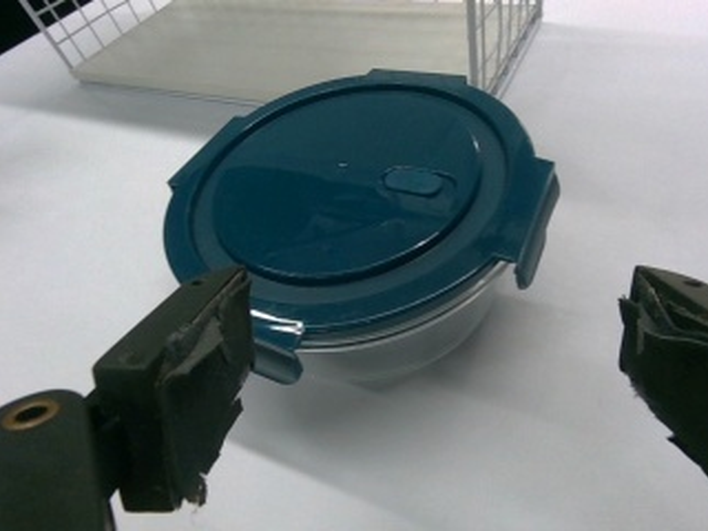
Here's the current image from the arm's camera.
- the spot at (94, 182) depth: 14 inches
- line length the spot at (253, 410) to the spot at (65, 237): 8 inches
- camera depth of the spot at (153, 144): 15 inches
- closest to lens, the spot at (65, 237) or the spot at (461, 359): The spot at (461, 359)
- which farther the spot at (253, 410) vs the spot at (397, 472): The spot at (253, 410)
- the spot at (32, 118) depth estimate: 18 inches
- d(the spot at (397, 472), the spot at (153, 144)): 12 inches
